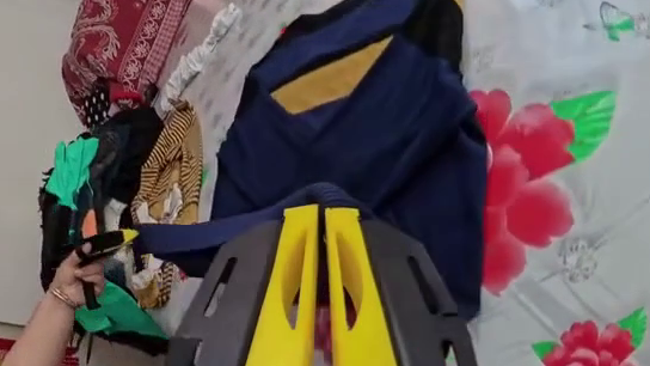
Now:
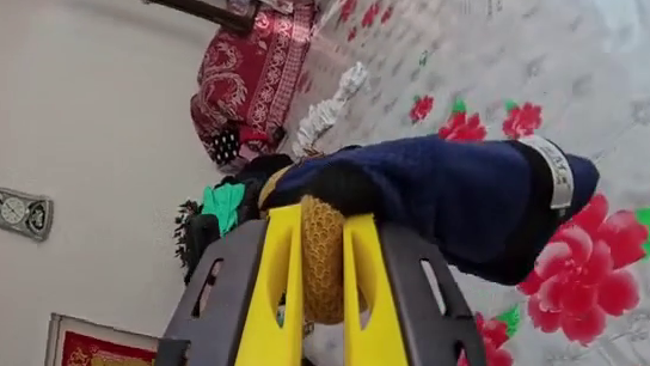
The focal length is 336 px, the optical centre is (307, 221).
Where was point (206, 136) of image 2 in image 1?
[76, 98]
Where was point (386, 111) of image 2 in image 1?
[250, 46]
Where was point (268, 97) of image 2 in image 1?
[142, 52]
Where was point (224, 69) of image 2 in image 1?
[97, 22]
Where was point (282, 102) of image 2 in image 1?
[158, 58]
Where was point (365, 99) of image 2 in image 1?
[232, 39]
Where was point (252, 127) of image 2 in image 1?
[123, 84]
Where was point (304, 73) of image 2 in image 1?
[182, 27]
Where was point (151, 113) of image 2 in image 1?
[19, 72]
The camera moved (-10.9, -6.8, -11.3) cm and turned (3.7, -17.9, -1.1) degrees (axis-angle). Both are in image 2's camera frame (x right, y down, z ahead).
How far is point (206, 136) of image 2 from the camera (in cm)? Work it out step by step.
In image 1: (76, 98)
Lens distortion: too large to triangulate
Estimated depth ≈ 217.8 cm
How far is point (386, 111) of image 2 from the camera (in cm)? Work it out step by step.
In image 1: (250, 46)
Lens distortion: too large to triangulate
Estimated depth ≈ 89.3 cm
